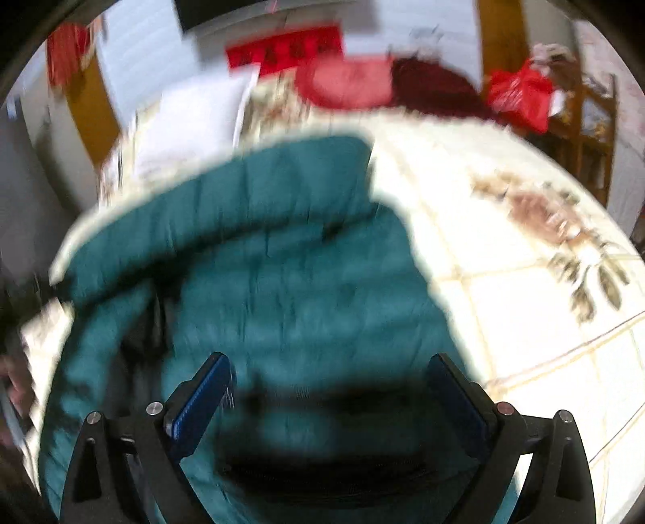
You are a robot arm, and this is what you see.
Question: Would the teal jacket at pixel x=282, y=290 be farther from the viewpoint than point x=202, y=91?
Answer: nope

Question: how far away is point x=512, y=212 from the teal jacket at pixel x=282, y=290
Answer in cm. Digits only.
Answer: 28.5

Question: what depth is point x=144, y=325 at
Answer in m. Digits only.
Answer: 0.174

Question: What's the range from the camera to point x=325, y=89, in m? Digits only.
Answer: 0.731

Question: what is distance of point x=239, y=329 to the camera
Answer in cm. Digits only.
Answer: 15.9

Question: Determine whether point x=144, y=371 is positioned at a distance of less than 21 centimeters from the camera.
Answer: yep

